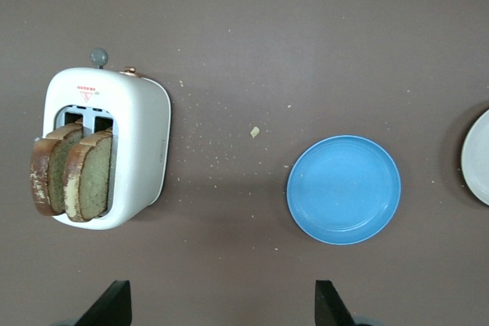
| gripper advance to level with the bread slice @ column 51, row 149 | 0.20 m |
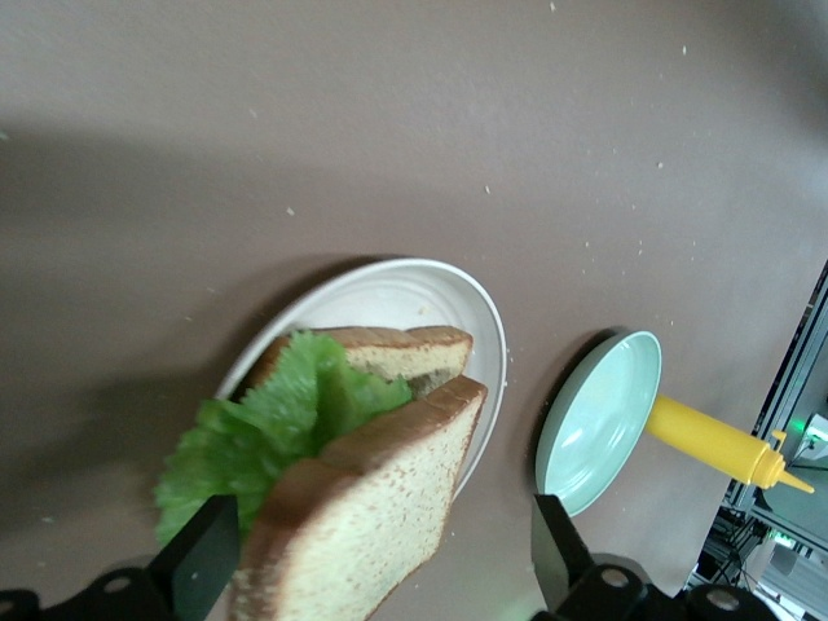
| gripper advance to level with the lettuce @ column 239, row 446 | 0.03 m |
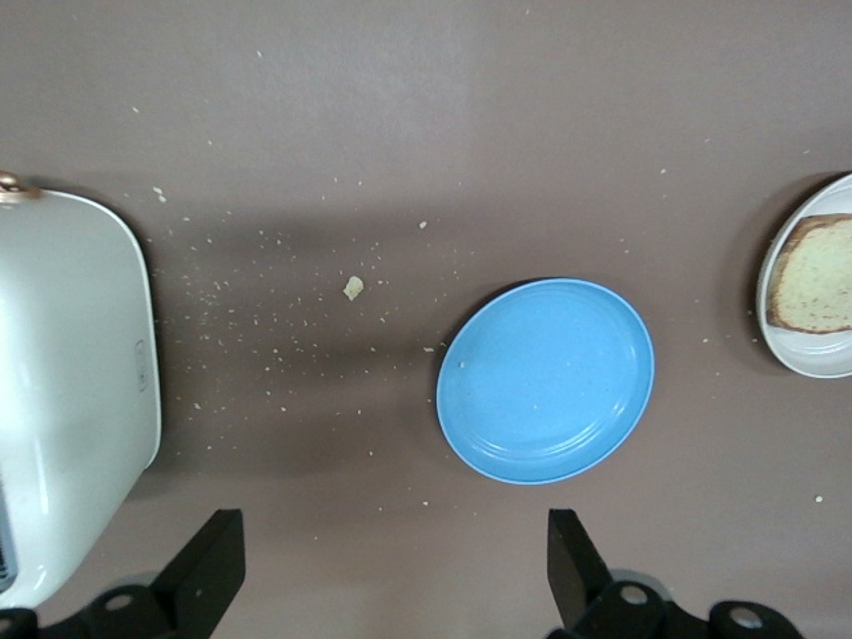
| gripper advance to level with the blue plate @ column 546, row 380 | 0.31 m |
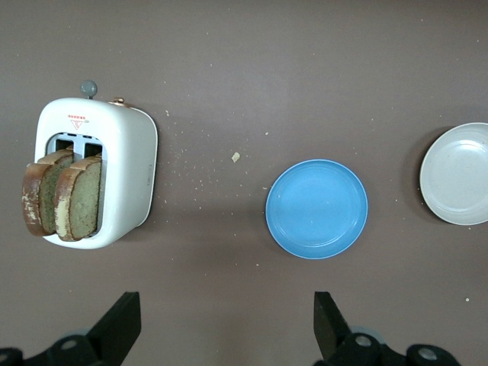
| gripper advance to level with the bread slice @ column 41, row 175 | 0.20 m |
